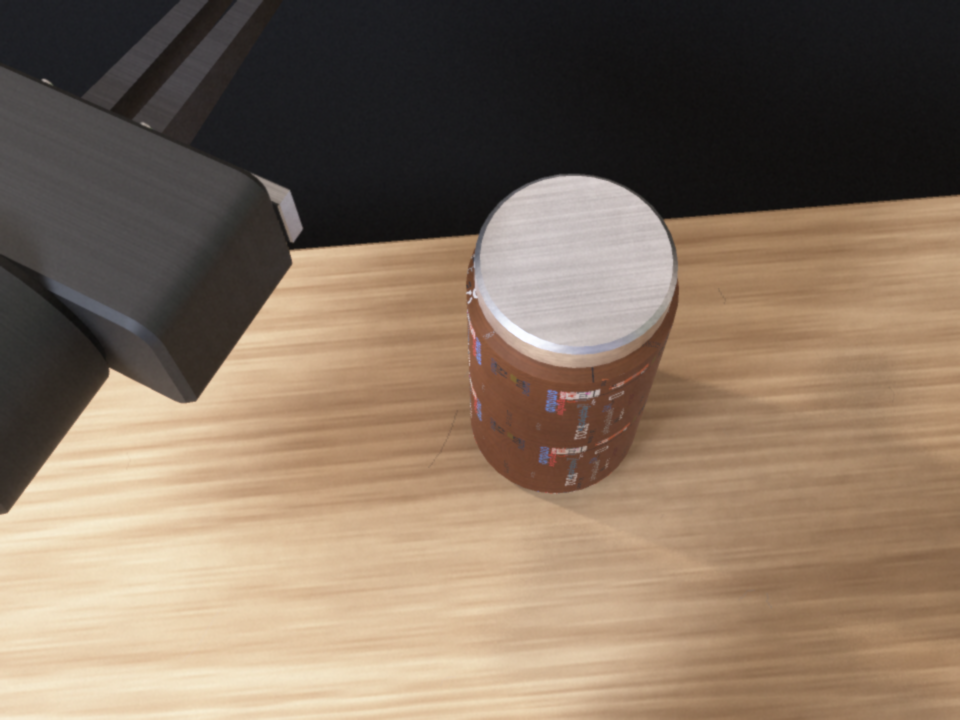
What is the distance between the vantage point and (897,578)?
51.4 cm

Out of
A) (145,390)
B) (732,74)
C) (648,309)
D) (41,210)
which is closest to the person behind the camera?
(41,210)

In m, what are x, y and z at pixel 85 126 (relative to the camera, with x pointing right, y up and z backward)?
(-0.105, 0.062, -0.319)

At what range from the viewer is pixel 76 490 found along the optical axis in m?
0.53

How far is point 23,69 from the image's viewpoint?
671mm

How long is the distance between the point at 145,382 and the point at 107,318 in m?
0.04

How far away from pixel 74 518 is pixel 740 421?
0.979 ft

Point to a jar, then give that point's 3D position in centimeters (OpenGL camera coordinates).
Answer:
(566,328), at (2.8, 1.0, -39.3)

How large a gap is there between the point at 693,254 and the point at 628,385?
6.75 inches

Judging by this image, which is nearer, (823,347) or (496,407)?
(496,407)

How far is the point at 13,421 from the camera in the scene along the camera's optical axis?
0.968 ft

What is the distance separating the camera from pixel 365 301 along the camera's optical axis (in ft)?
1.86

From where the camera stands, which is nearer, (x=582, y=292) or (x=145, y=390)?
(x=582, y=292)

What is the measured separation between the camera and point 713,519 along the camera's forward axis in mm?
525

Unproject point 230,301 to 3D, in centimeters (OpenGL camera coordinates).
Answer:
(-6.6, 1.6, -31.9)

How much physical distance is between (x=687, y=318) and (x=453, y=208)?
1.063ft

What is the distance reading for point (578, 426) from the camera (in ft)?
1.46

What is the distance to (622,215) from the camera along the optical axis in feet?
1.34
